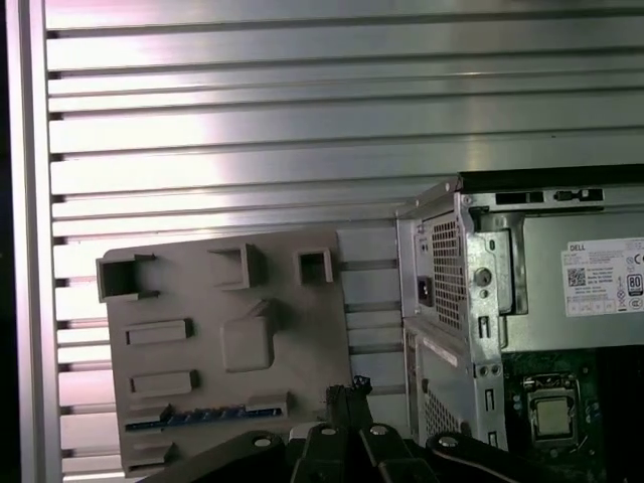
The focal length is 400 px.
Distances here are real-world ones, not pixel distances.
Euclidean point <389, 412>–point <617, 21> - 44.4cm
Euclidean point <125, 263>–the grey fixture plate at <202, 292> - 7.4cm
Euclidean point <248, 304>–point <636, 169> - 30.0cm
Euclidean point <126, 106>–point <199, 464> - 37.8cm
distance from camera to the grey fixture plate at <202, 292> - 36.9cm
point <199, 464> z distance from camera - 9.3cm
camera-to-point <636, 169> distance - 21.4cm
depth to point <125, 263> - 36.1cm
